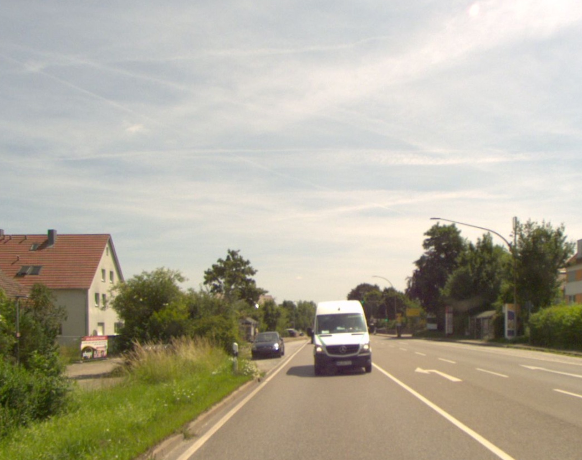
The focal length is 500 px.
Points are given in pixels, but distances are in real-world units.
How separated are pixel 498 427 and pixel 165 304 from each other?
2221 centimetres

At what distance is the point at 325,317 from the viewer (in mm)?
17660

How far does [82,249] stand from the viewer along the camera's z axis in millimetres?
53848

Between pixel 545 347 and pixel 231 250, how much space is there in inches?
987

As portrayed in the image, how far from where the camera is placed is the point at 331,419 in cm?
872

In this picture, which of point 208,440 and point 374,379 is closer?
point 208,440

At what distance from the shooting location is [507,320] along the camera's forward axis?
38.4 meters

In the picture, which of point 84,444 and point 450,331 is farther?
point 450,331

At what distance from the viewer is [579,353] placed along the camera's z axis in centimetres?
2245

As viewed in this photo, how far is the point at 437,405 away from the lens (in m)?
9.72

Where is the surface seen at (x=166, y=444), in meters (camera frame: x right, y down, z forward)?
(-1.66, 2.87, 6.51)

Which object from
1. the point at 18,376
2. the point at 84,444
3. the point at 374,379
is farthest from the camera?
the point at 374,379

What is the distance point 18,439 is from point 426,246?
5967 cm

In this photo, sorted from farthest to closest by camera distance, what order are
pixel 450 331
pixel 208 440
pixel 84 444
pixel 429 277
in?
pixel 429 277 > pixel 450 331 > pixel 208 440 > pixel 84 444

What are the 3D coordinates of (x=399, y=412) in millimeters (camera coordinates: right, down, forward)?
(2139, 3511, 9182)

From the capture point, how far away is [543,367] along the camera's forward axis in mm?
16809

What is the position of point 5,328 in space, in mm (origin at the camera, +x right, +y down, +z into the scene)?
(-13811, 4982, 25399)

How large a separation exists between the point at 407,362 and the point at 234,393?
38.6 feet

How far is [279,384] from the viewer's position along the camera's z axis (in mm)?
14704

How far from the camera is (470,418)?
823 centimetres

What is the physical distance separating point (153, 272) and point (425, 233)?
45.0 meters

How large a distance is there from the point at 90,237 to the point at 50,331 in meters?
27.2

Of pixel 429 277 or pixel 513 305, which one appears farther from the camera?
pixel 429 277
